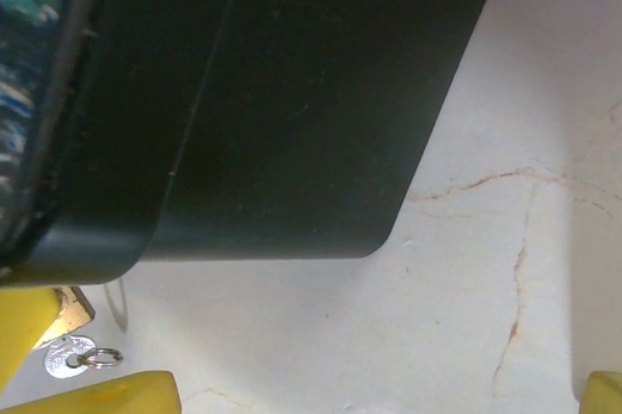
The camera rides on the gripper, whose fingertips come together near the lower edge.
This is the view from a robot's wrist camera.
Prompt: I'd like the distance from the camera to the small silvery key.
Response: 17.9 centimeters

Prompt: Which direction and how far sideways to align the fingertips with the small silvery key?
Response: left 11.9 centimeters

